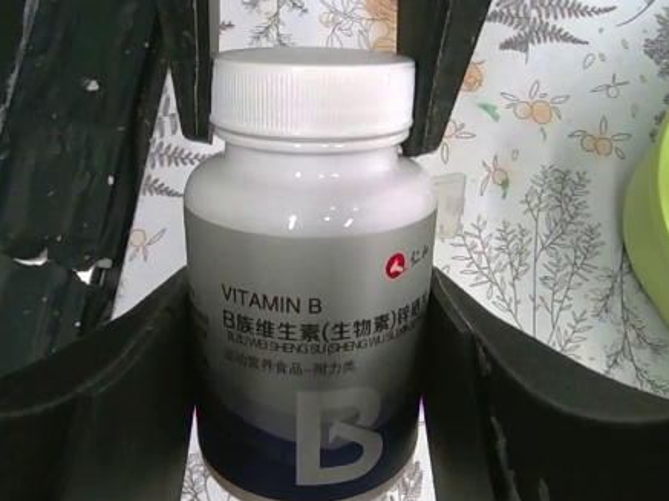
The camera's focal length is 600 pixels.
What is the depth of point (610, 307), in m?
0.29
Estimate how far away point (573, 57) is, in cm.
32.2
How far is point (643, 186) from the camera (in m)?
0.25
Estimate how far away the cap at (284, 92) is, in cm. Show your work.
Physical span: about 3.6 cm
Endpoints: (213, 92), (414, 92)
Span in the image = 414 - 213 = 201 px
Depth = focal length * physical span / span in the image = 600 * 3.6 / 201 = 10.7 cm
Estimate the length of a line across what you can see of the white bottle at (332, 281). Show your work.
Physical span: about 4.6 cm
Endpoints: (190, 281), (429, 281)
Span in the image = 429 - 190 = 239 px
